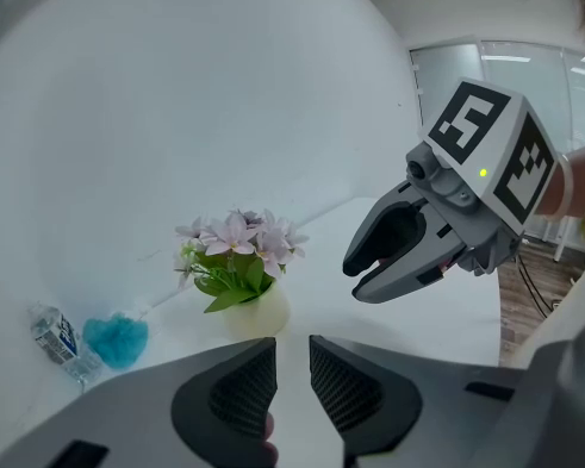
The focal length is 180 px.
depth of point (363, 229)
Answer:
I'd estimate 191 millimeters.
depth of point (199, 97)
Answer:
I'd estimate 355 millimeters.
depth of point (391, 244)
Answer:
I'd estimate 188 millimeters.
depth of point (218, 241)
Answer:
I'd estimate 202 millimeters.
depth of point (225, 144)
Answer:
I'd estimate 431 millimeters.
depth of point (216, 259)
Answer:
I'd estimate 233 millimeters.
Where along the depth axis is point (296, 85), counting from the camera?
Answer:
Depth: 530 millimeters.
Distance, point (363, 229) to point (218, 241)?
Answer:
Roughly 166 millimeters in a straight line.
